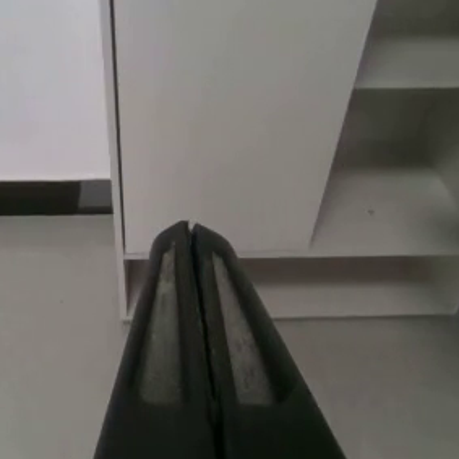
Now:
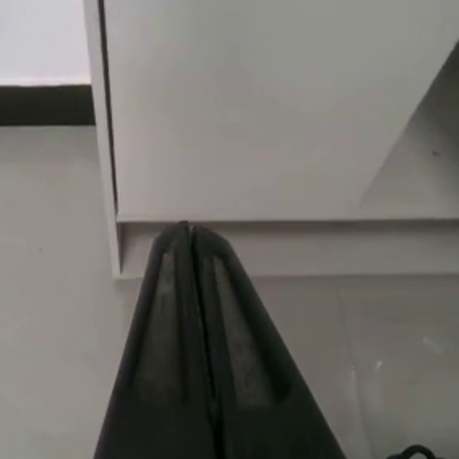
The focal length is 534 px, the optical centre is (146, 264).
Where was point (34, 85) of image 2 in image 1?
[62, 179]
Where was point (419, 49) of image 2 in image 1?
[324, 113]
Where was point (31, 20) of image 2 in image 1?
[62, 129]
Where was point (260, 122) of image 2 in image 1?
[225, 170]
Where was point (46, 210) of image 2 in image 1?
[67, 272]
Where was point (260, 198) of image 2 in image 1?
[233, 237]
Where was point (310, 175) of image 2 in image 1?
[268, 215]
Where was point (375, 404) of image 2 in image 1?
[346, 415]
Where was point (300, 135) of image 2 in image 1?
[256, 180]
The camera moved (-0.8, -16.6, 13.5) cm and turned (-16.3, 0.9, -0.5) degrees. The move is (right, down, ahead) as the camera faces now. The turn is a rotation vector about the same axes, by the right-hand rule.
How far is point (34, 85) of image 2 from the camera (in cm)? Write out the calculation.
Same point in image 1: (62, 179)
Lens distortion: small
Corrected for the turn = (62, 179) rotated by (16.3, -0.9, 0.5) degrees = (47, 10)
Disparity in y = 10 − 85 = -75 px
Pixels from centre = 10 − 264 = -254 px
Depth = (focal length × move down − pixels from centre × move ahead) / disparity = (534 × (-16.6) − (-254) × 13.5) / (-75) = (-8864.4 − (-3429)) / (-75) = -5435.4 / (-75) = 72.5 cm
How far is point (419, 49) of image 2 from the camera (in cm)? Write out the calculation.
Same point in image 1: (324, 113)
Lens distortion: small
Corrected for the turn = (324, 113) rotated by (16.3, -0.9, 0.5) degrees = (340, -68)
Disparity in y = -68 − 49 = -117 px
Pixels from centre = -68 − 264 = -332 px
Depth = (focal length × move down − pixels from centre × move ahead) / disparity = (534 × (-16.6) − (-332) × 13.5) / (-117) = (-8864.4 − (-4482)) / (-117) = -4382.4 / (-117) = 37.5 cm
